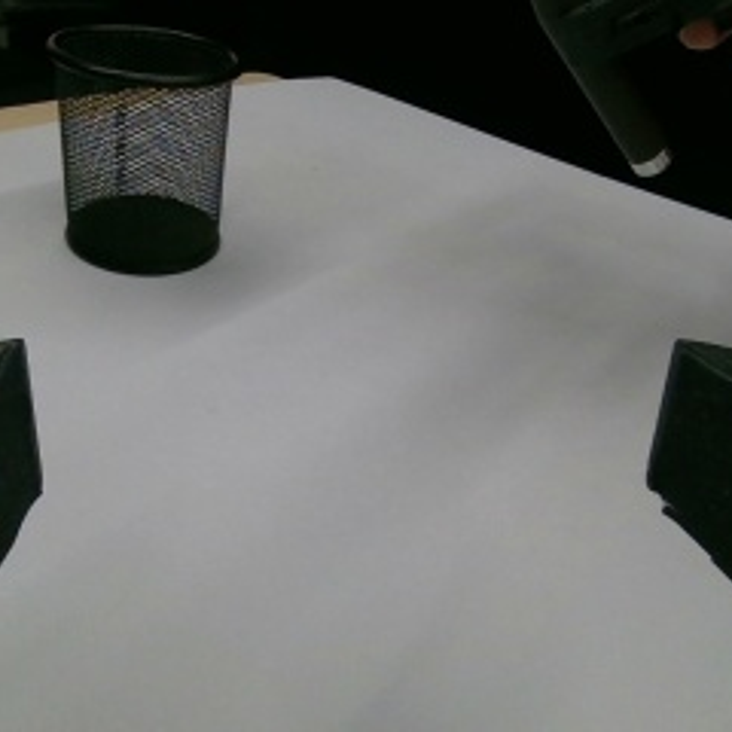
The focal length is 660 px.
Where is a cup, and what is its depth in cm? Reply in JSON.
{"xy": [147, 77], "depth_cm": 27.6}
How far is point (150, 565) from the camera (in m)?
0.21
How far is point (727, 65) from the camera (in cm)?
98.4
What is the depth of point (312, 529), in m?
0.23
